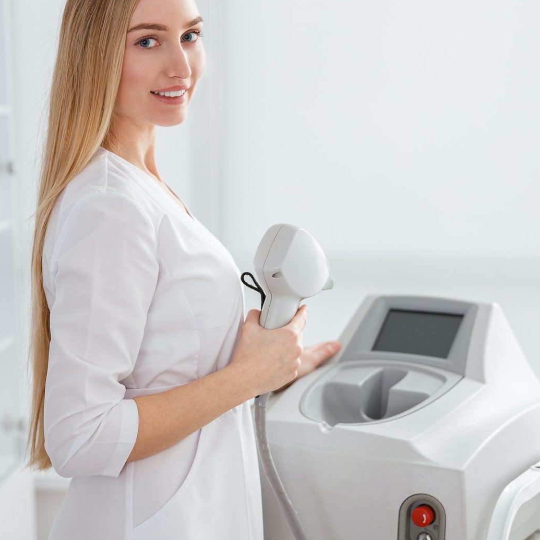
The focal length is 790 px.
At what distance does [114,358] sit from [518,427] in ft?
2.15

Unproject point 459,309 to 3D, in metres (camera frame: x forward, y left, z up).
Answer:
(1.43, -0.34, -0.07)

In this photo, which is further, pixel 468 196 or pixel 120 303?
pixel 468 196

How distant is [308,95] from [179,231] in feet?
4.05

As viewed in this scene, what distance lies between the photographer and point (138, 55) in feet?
3.56

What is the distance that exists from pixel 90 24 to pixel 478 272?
1.42 meters

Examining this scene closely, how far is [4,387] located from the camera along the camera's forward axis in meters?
2.28

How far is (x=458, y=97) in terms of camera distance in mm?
2104

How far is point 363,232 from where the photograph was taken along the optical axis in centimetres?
223

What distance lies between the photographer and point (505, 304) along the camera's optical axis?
2.18 m

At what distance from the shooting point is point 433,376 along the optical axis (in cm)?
135

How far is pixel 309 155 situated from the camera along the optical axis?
2.23m

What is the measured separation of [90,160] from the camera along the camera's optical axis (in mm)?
1082

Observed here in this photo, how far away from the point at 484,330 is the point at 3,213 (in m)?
1.43

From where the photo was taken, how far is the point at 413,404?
130 centimetres

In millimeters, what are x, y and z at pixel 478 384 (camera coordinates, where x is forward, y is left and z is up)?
(1287, -340, -187)

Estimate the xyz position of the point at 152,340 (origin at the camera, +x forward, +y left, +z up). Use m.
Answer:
(1.04, 0.15, -0.09)

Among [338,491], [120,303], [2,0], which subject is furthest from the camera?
[2,0]

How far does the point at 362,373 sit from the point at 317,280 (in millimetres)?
323

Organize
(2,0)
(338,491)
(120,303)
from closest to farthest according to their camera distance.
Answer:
1. (120,303)
2. (338,491)
3. (2,0)

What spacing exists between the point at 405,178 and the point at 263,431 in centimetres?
119

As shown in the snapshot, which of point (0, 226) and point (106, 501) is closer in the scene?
point (106, 501)
